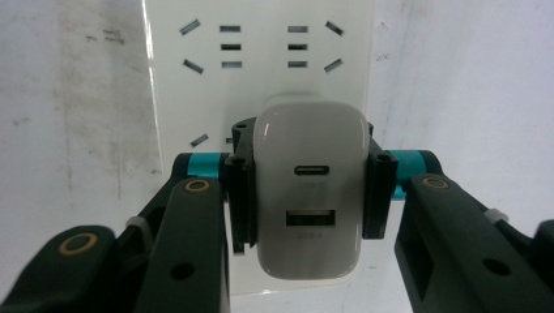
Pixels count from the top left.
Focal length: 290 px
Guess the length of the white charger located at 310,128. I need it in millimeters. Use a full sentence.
The object referred to as the white charger located at 310,128 is roughly 61 millimeters long.
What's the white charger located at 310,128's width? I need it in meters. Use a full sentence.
The width across the white charger located at 310,128 works out to 0.034 meters.
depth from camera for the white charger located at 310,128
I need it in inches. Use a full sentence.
The white charger located at 310,128 is at a depth of 3.3 inches.
